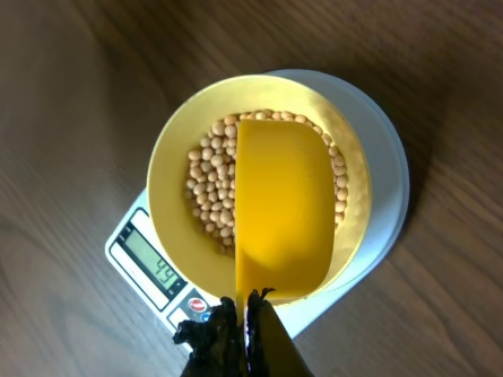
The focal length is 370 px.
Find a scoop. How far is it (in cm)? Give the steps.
Location: (284, 173)
Endpoints: (284, 122), (284, 298)
Span in the image = 298 − 122 = 176 px
Actual span ≈ 5.8 cm
Distance = focal length × actual span ÷ span in the image = 370 × 5.8 ÷ 176 = 12.2 cm
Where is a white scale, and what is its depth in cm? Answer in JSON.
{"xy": [175, 299], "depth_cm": 28.2}
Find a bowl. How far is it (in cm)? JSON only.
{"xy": [251, 91], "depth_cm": 19.4}
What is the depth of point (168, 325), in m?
0.29
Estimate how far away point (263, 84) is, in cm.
18.4
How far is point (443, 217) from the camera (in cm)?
23.2
